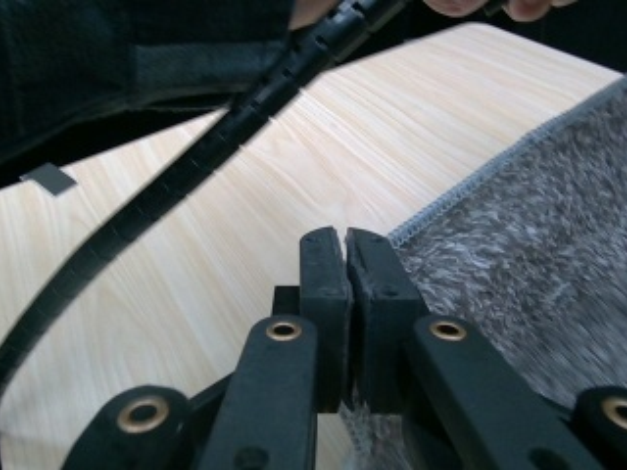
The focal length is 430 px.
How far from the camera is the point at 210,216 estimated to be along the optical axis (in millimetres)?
317

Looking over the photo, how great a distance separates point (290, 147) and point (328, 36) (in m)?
0.270

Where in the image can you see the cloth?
[602,235]

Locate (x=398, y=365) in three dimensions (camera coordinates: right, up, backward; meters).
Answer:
(0.016, -0.024, -0.079)

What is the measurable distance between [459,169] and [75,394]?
0.305m

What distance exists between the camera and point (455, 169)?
342 millimetres

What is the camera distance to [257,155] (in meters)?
0.367

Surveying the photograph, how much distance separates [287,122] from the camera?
40.2 cm

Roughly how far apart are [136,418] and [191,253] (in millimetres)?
244

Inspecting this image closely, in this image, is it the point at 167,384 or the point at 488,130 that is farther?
the point at 488,130

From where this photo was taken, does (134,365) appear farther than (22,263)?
No

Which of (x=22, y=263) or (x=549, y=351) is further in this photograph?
(x=22, y=263)

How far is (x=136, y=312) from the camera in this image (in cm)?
25.9

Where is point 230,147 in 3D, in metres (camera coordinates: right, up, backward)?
(-0.022, 0.023, -0.112)

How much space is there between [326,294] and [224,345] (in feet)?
0.584

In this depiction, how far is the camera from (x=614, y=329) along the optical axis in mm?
239

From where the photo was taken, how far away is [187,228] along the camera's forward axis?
309mm

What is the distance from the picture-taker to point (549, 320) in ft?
0.762
